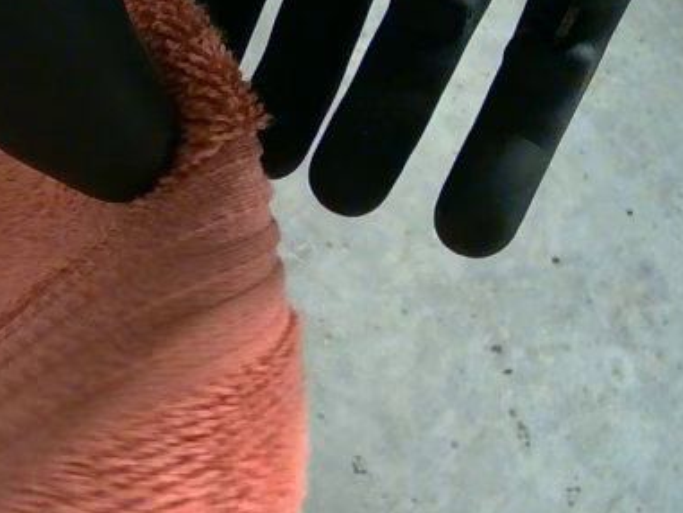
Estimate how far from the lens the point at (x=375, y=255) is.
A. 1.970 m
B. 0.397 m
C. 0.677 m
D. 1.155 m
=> C
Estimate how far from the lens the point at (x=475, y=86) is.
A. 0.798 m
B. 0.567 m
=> A
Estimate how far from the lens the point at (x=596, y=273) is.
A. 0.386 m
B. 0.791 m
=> B
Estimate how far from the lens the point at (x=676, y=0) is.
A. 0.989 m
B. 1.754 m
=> A
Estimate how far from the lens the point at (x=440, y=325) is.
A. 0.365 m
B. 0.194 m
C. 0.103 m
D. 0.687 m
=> D
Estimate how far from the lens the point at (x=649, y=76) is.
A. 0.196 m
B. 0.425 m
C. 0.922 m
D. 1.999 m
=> C
